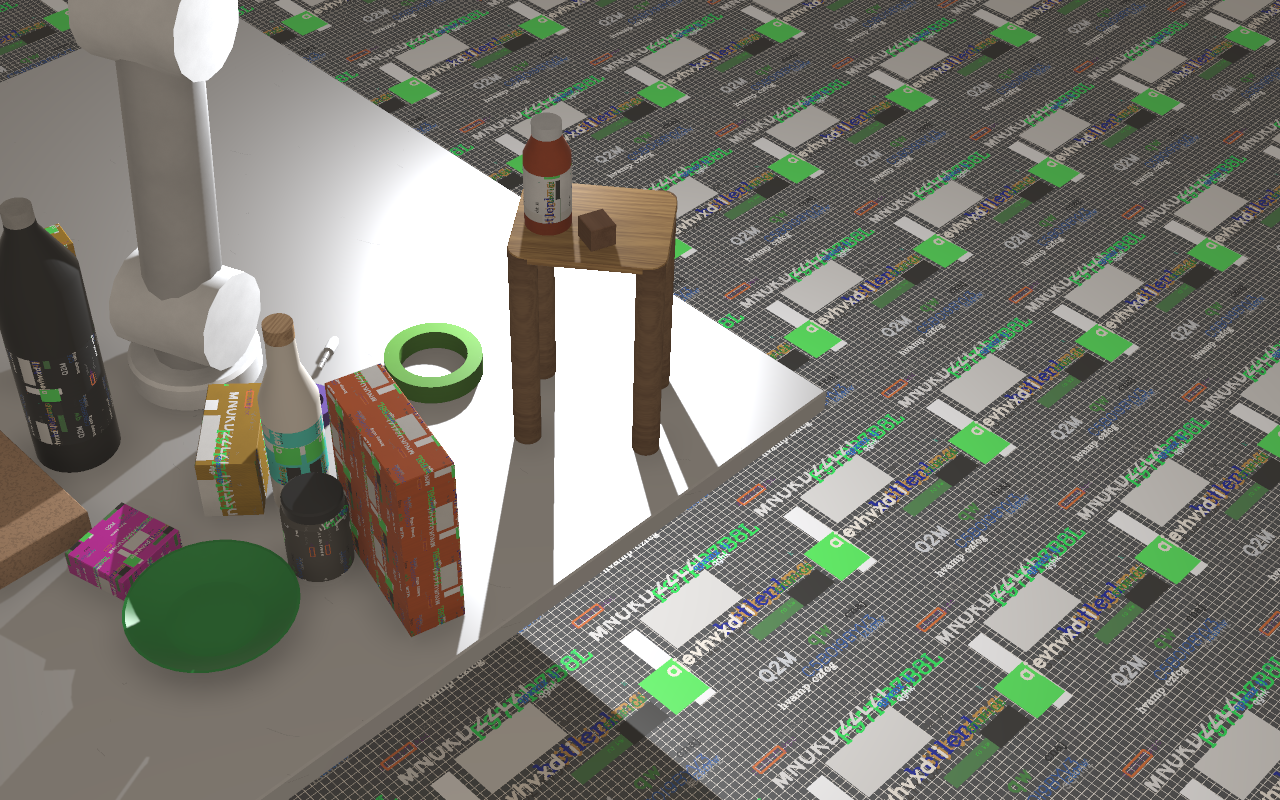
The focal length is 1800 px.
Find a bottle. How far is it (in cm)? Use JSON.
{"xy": [289, 408], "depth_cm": 174.3}
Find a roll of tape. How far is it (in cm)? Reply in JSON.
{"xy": [428, 340], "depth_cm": 202.4}
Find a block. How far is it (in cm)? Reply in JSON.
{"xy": [597, 230], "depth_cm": 174.7}
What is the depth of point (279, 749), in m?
1.62
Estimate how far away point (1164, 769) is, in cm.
244.4
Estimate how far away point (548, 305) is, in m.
1.93
